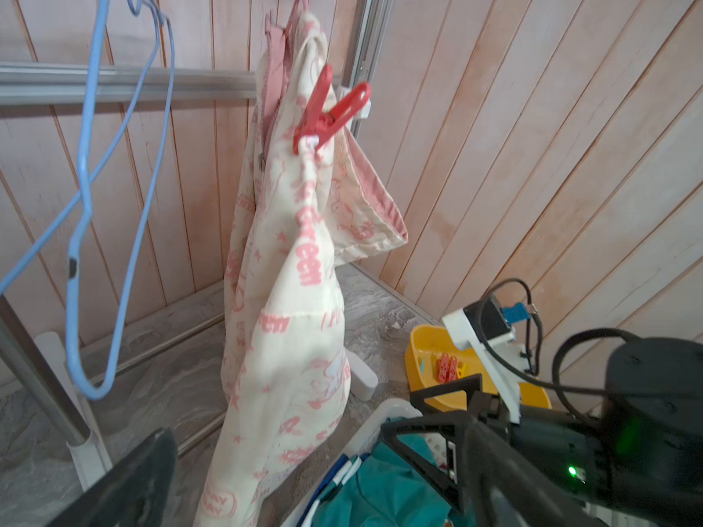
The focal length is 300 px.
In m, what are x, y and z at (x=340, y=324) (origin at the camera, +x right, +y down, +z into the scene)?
(-0.007, 0.033, 0.169)

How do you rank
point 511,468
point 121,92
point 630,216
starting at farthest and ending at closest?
point 630,216 → point 121,92 → point 511,468

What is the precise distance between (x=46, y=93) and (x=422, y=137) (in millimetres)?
614

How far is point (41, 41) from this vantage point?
0.912 ft

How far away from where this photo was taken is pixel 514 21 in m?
0.525

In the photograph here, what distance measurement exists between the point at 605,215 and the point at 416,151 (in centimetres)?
35.0

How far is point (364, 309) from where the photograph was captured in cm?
67.6

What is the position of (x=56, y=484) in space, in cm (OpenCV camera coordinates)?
(-36.1, 25.4, 31.7)

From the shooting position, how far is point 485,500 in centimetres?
8.7

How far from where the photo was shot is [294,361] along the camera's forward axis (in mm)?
161

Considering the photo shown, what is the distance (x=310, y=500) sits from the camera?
11.89 inches

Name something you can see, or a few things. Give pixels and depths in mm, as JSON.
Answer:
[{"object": "red clothespin", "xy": [328, 114], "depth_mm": 174}]

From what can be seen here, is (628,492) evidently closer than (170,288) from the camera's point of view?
Yes

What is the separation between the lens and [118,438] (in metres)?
0.368

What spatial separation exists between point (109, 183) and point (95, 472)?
0.347m

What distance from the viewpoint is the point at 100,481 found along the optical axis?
0.063 meters

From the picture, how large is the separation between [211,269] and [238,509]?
0.494 meters

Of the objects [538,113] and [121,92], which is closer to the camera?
[121,92]
